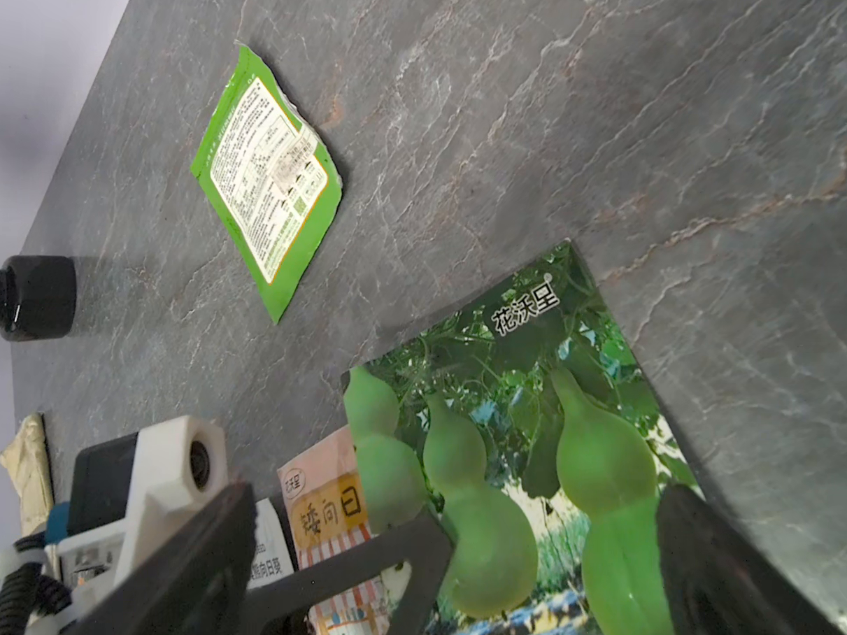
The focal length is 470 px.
The packet near (x=263, y=167) - right of the hand or not? True or false?

false

With 10 centimeters more along my pointing direction, would I still be short of the packet near (x=263, y=167)? True or false?

true

